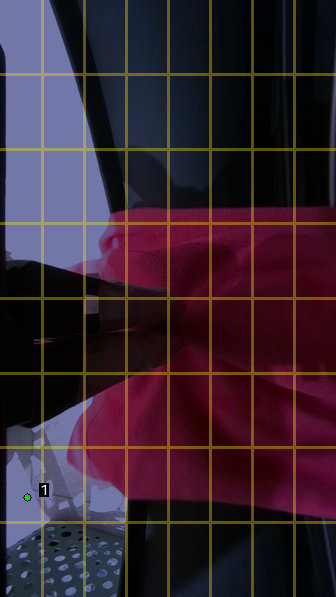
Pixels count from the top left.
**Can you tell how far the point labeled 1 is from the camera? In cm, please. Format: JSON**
{"value_cm": 58.1}

